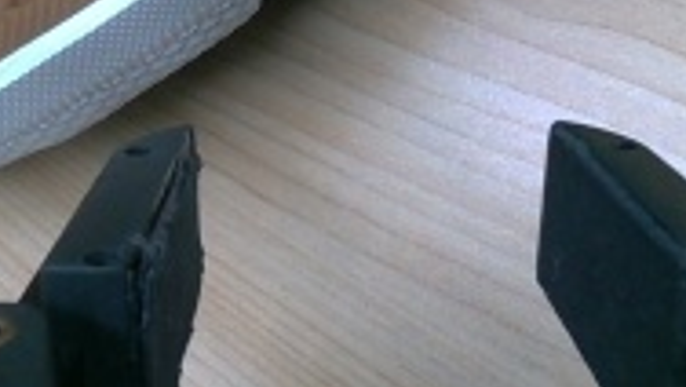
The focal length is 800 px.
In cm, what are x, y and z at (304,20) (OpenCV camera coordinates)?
(-0.9, -4.0, 18.0)

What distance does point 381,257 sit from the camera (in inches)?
6.39

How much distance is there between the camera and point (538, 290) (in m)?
0.159

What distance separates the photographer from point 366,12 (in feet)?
0.592

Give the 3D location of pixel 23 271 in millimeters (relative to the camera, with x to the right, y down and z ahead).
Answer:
(-66, 16, 164)

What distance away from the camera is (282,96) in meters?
0.174

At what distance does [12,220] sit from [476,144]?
100 millimetres

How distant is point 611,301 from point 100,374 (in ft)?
0.174

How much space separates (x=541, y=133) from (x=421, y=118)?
0.083 feet

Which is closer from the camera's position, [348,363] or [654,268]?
[654,268]

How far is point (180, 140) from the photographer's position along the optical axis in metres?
0.098

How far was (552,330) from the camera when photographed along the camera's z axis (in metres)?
0.156

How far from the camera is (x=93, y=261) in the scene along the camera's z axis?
0.072 meters

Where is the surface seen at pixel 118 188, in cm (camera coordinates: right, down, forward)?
(-2.4, -0.1, 8.6)

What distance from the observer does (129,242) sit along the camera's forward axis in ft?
0.243

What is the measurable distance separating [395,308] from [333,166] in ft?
0.106

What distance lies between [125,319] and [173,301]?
11mm

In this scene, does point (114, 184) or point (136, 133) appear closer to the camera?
point (114, 184)

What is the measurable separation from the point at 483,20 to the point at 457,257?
0.181 feet

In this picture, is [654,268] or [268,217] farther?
[268,217]

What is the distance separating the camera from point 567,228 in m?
0.097
